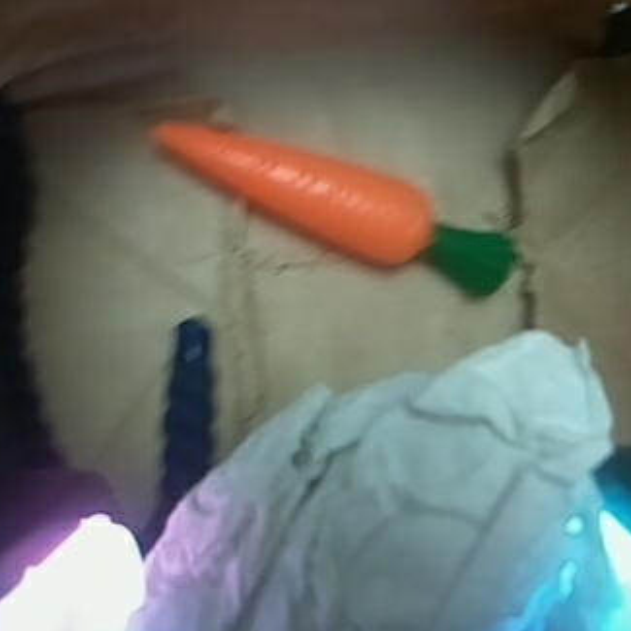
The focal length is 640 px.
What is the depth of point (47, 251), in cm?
22.6
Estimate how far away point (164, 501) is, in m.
0.214
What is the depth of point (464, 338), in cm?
23.6
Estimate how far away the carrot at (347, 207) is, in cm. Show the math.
True size: about 13.1 cm
Edges: (159, 145), (513, 263)
Size in pixels = sqrt((513 - 159)^2 + (263 - 145)^2) = 373 px
Distance = focal length * true size / size in pixels = 640 * 13.1 / 373 = 22.5 cm
